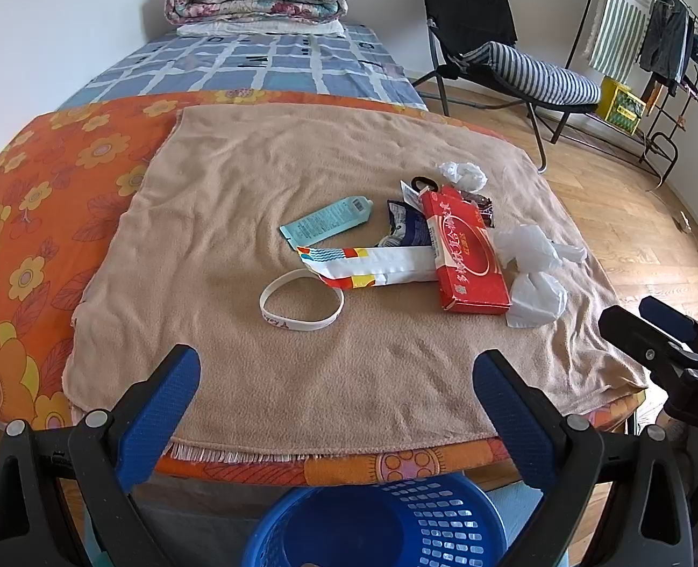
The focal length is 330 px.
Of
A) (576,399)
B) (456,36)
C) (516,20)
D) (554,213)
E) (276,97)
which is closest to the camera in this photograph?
(576,399)

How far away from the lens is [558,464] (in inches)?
2.37

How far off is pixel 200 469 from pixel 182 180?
1.045 feet

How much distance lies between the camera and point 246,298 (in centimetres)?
28.3

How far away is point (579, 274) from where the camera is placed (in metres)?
0.39

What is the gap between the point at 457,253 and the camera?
0.31 meters

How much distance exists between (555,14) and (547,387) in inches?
84.98

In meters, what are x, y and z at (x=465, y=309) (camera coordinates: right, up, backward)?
(0.109, -0.025, -0.297)

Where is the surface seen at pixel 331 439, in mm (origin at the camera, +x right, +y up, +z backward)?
(-12, -120, -233)

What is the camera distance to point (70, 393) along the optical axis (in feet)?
0.65

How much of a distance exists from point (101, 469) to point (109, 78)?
1083mm

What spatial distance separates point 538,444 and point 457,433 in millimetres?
205

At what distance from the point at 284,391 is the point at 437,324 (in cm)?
14.9

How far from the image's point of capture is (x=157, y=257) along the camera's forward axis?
0.29 metres

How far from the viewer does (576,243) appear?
0.43m

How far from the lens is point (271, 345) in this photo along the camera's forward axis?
26.3 centimetres

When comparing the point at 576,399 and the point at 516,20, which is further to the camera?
the point at 516,20

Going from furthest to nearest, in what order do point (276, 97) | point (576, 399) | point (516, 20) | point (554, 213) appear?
1. point (516, 20)
2. point (276, 97)
3. point (554, 213)
4. point (576, 399)

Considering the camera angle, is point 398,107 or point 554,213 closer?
point 554,213

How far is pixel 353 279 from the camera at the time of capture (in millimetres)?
284

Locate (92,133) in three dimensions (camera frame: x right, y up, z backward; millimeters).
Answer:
(-467, 265, -424)

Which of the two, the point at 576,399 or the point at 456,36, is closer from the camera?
the point at 576,399

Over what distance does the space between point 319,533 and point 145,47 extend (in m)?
1.53
